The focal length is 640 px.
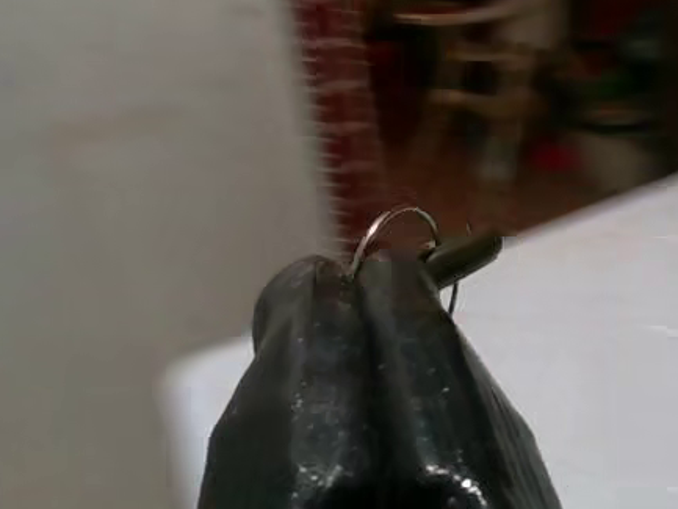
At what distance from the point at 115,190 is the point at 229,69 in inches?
8.31

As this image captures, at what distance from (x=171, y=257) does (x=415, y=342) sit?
2.629 ft

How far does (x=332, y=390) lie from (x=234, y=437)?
0.035 feet

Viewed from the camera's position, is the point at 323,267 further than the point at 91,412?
No

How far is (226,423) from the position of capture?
2.55 inches

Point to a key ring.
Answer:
(392, 224)

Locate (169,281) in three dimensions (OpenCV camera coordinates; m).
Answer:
(-0.229, 0.035, 0.845)

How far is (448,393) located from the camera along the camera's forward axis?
0.06 metres

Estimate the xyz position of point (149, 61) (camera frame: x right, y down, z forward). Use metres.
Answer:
(-0.237, -0.240, 0.778)

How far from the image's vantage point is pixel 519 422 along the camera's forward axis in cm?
6.7

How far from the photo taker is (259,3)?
2.583ft

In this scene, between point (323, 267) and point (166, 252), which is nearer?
point (323, 267)

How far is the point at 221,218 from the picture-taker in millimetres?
839

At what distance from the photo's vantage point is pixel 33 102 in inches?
30.13

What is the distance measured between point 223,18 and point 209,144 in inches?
6.22

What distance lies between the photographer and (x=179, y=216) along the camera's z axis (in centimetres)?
82.3

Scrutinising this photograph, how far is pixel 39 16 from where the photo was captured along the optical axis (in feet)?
2.49

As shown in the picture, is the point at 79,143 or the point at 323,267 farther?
the point at 79,143
